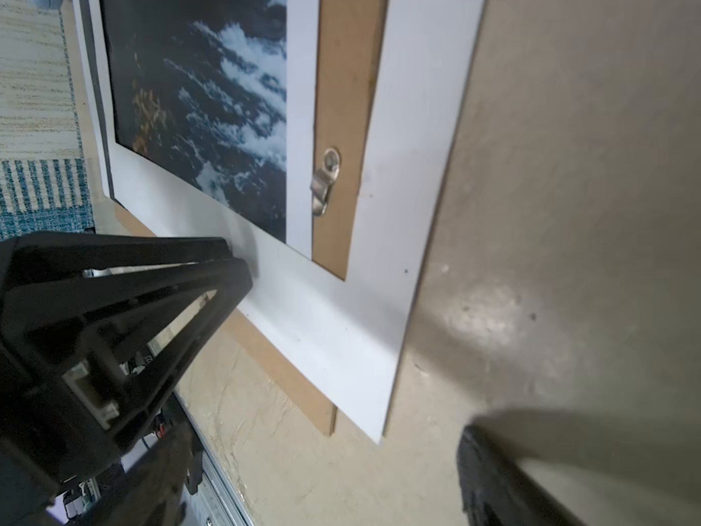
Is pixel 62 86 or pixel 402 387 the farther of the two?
pixel 62 86

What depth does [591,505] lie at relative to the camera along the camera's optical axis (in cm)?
8.0

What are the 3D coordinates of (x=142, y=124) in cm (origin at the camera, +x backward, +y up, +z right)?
(-21.3, 8.6, -13.8)

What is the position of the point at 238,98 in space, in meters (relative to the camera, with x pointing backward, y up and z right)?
(-0.132, 0.062, -0.045)

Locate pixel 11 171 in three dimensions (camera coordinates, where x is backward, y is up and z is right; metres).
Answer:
(-0.420, 0.117, -0.458)

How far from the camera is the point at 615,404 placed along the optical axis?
72 mm

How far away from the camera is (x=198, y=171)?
0.17 meters

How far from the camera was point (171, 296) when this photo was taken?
0.413 ft

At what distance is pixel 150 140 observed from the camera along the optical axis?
208 mm

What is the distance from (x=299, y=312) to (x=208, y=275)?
0.04 metres

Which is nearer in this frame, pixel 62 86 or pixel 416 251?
pixel 416 251

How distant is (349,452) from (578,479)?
0.268 feet

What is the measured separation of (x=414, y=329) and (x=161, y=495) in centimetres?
7.4

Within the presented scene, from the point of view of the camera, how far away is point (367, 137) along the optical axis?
0.314 ft

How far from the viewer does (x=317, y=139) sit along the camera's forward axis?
0.11 meters

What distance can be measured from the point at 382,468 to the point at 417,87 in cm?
11.8

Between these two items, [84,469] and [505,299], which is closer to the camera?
[505,299]

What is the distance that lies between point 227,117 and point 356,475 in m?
0.15

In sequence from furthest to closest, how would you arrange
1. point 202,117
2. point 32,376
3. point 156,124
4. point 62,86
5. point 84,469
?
1. point 62,86
2. point 156,124
3. point 202,117
4. point 84,469
5. point 32,376

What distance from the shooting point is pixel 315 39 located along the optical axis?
0.10 meters

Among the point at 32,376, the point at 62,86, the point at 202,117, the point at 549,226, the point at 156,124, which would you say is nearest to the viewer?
the point at 549,226

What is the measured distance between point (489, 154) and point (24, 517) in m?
0.16

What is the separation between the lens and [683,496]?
0.225 ft
